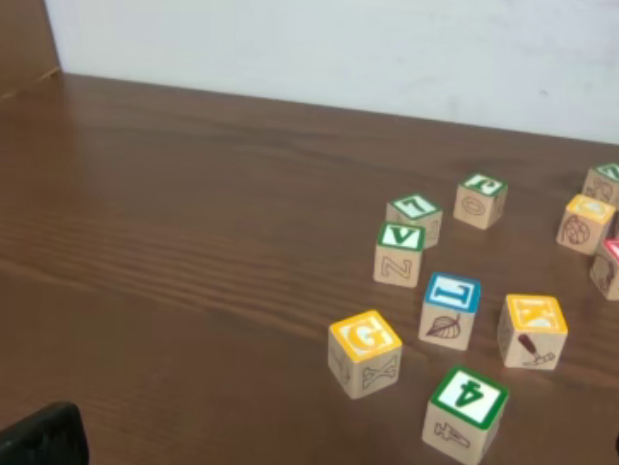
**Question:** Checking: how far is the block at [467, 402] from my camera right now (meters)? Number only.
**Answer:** 0.263

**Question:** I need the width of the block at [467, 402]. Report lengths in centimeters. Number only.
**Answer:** 3.3

